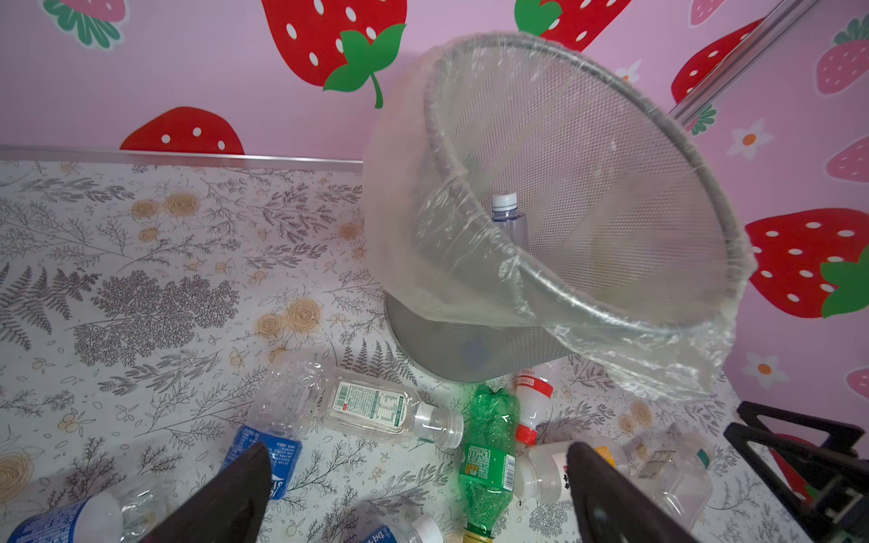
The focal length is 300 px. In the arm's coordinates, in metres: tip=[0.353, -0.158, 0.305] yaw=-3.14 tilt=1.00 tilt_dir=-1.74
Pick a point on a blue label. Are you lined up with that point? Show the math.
Blue label: at (285, 449)
Going straight down, the gripper lands at: (351, 467)
Offset right in the picture ~ -0.067 m
Offset up in the picture ~ 0.013 m
Picture right, in the arm's axes = (cos(yaw), sin(yaw)) = (cos(-3.14), sin(-3.14)) = (-1.000, -0.002)
Picture up, in the arm's axes = (-sin(yaw), cos(yaw)) = (0.002, -1.000)
Move = offset right * picture right + offset up * picture up = -0.067 * (-1.000, -0.002) + 0.013 * (0.002, -1.000) = (0.067, -0.013) m
Target = tip + move = (0.353, -0.158) + (0.067, -0.013) = (0.420, -0.171) m
Length of the move = sqrt(0.067**2 + (-0.013)**2) = 0.068 m
Lined up (within 0.02 m)? 0.068 >= 0.02, so no
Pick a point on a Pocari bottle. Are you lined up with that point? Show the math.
Pocari bottle: at (279, 423)
Going straight down, the gripper lands at: (351, 467)
Offset right in the picture ~ -0.077 m
Offset up in the picture ~ 0.034 m
Picture right, in the arm's axes = (cos(yaw), sin(yaw)) = (cos(-3.14), sin(-3.14)) = (-1.000, -0.002)
Picture up, in the arm's axes = (-sin(yaw), cos(yaw)) = (0.002, -1.000)
Move = offset right * picture right + offset up * picture up = -0.077 * (-1.000, -0.002) + 0.034 * (0.002, -1.000) = (0.077, -0.034) m
Target = tip + move = (0.353, -0.158) + (0.077, -0.034) = (0.430, -0.192) m
Length of the move = sqrt(0.077**2 + (-0.034)**2) = 0.084 m
Lined up (within 0.02 m)? 0.084 >= 0.02, so no
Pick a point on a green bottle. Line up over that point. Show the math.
Green bottle: at (487, 468)
Going straight down, the gripper lands at: (351, 467)
Offset right in the picture ~ 0.140 m
Offset up in the picture ~ -0.002 m
Picture right, in the arm's axes = (cos(yaw), sin(yaw)) = (cos(-3.14), sin(-3.14)) = (-1.000, -0.002)
Picture up, in the arm's axes = (-sin(yaw), cos(yaw)) = (0.002, -1.000)
Move = offset right * picture right + offset up * picture up = 0.140 * (-1.000, -0.002) + (-0.002) * (0.002, -1.000) = (-0.140, 0.002) m
Target = tip + move = (0.353, -0.158) + (-0.140, 0.002) = (0.213, -0.156) m
Length of the move = sqrt((-0.140)**2 + 0.002**2) = 0.140 m
Lined up before the move (within 0.02 m)? 0.140 >= 0.02, so no
